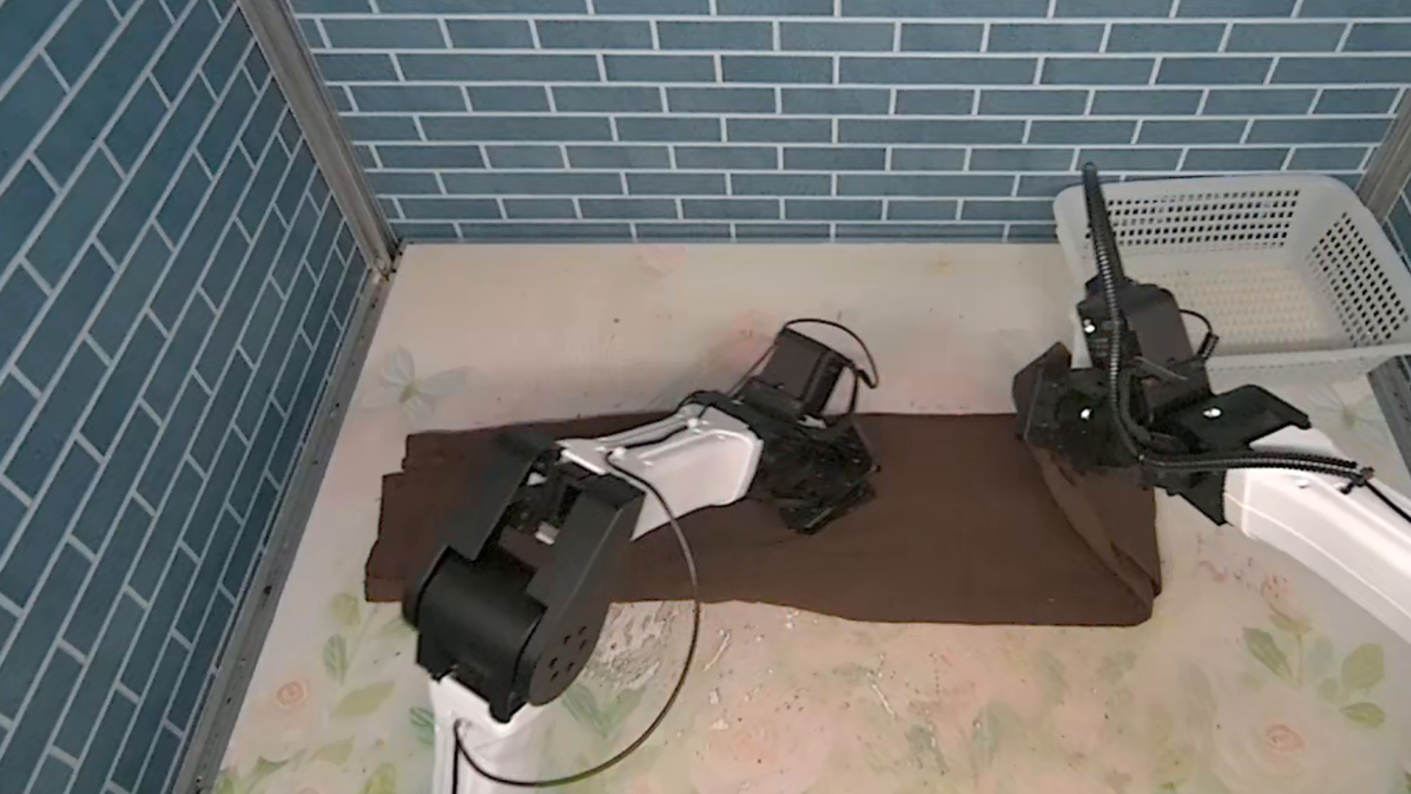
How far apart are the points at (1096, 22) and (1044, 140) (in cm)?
15.1
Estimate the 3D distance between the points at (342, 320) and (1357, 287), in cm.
115.8
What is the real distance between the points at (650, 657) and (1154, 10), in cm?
79.6
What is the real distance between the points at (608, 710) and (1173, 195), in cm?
81.5
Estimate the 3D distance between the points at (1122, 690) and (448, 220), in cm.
92.8
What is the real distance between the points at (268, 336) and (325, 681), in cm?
35.6
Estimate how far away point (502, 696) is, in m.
0.54
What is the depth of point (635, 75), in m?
1.08
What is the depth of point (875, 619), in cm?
93.4
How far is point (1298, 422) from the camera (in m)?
0.61
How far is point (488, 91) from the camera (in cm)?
109.9
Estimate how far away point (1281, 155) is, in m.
1.18
